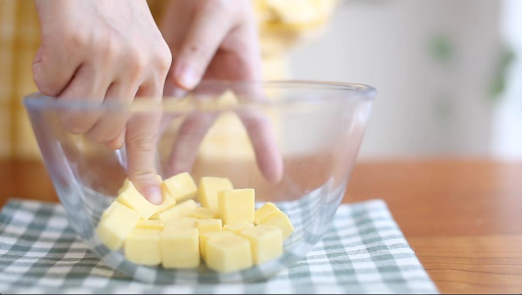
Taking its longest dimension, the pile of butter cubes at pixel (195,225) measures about 11.3 centimeters.
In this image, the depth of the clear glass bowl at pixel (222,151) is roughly 49.8 centimeters.
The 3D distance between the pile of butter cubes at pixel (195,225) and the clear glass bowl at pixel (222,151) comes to 5.4 centimeters.
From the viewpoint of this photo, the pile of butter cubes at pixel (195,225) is 47.0 centimeters away.
